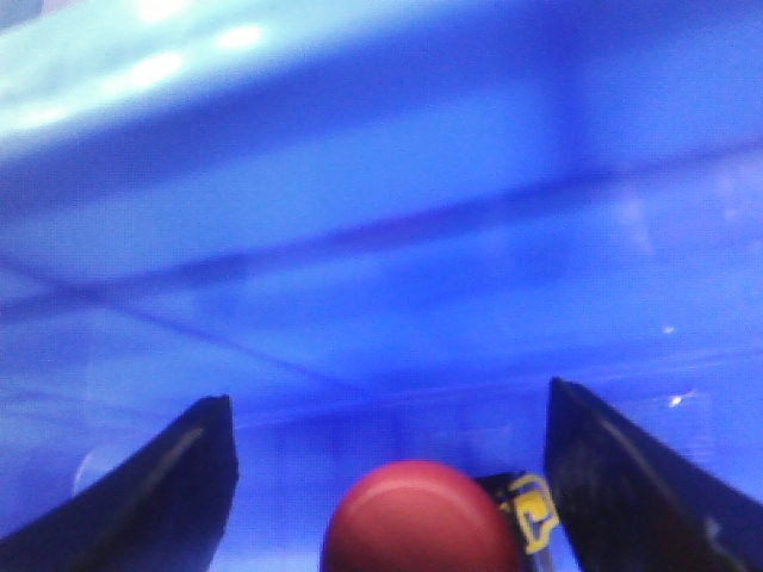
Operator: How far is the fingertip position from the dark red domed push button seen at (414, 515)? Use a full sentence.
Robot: Measured from the fingertips, the dark red domed push button seen at (414, 515) is 1.5 cm away.
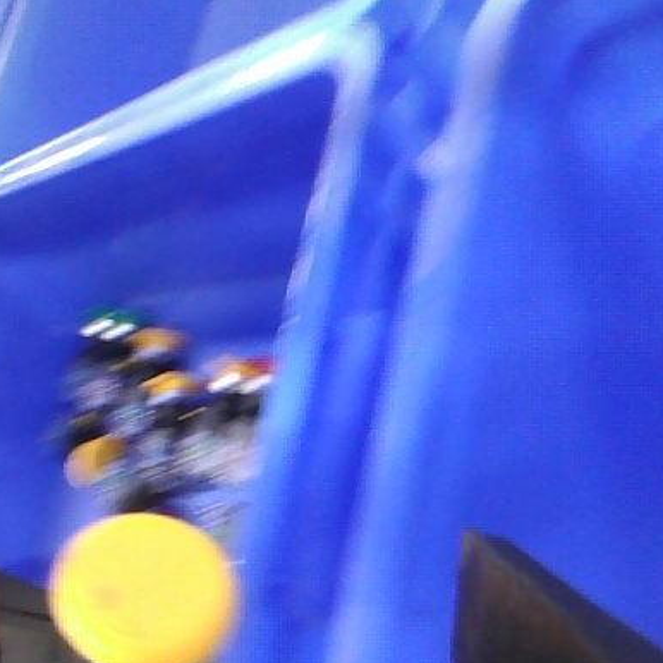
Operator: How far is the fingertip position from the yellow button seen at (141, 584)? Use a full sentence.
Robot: Measured from the fingertips, the yellow button seen at (141, 584) is 6.8 cm away.
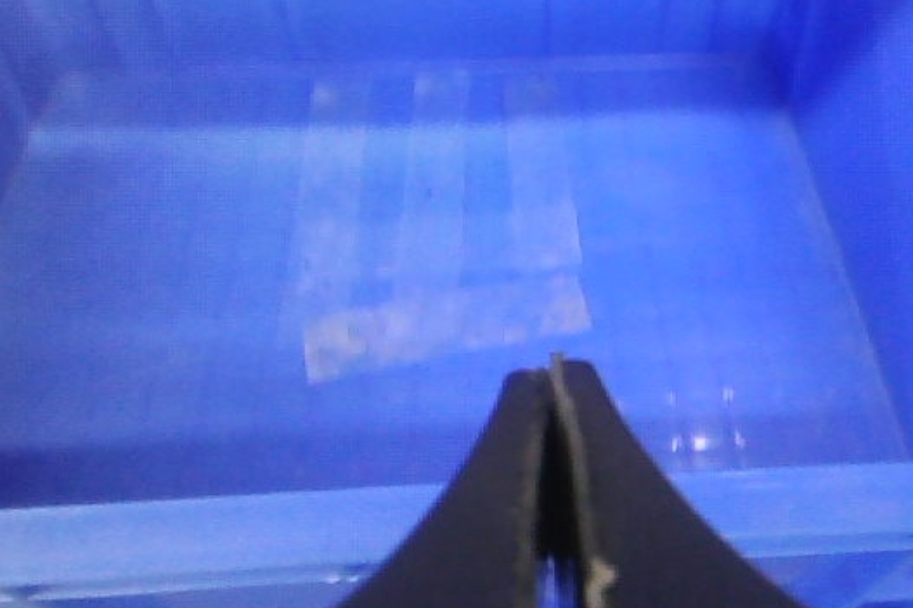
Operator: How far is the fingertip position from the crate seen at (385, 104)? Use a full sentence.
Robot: Measured from the fingertips, the crate seen at (385, 104) is 36.9 cm away.
